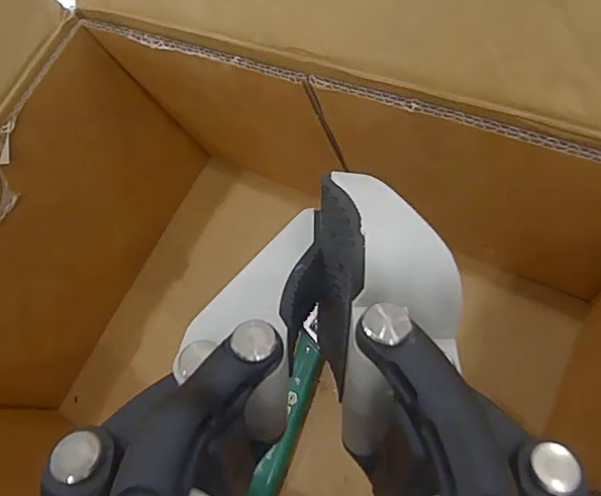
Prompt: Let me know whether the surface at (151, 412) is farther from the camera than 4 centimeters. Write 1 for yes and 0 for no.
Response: 1

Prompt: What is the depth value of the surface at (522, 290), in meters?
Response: approximately 0.282 meters

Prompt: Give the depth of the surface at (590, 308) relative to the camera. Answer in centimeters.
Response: approximately 25.5 centimeters

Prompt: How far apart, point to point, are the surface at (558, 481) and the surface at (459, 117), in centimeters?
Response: approximately 12.5 centimeters

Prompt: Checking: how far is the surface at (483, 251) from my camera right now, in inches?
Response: approximately 10.8 inches

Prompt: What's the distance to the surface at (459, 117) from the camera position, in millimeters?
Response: approximately 163 millimeters

